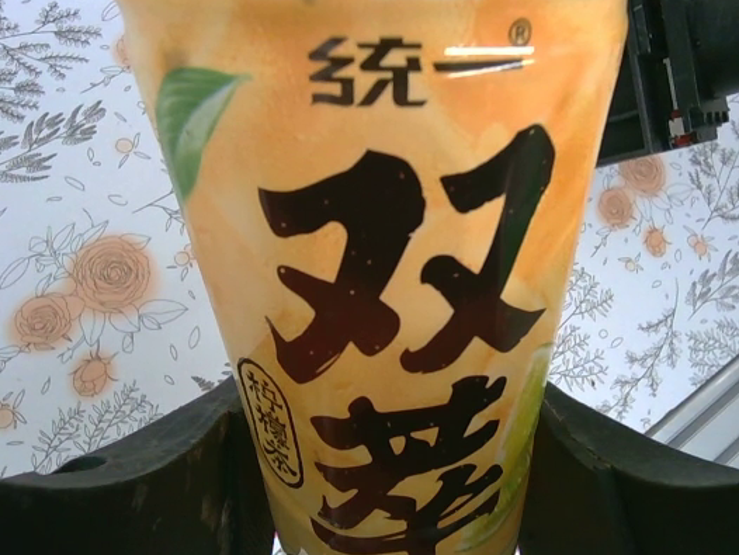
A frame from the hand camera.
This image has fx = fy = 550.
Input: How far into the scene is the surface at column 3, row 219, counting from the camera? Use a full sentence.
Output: The distance from the camera to the surface at column 3, row 219 is 30.6 centimetres.
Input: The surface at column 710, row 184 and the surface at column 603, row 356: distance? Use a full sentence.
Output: The actual distance between the surface at column 710, row 184 and the surface at column 603, row 356 is close to 17.1 centimetres.
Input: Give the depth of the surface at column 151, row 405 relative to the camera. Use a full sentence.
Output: From the viewpoint of this photo, the surface at column 151, row 405 is 29.8 centimetres away.
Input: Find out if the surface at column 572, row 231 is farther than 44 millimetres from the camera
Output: Yes
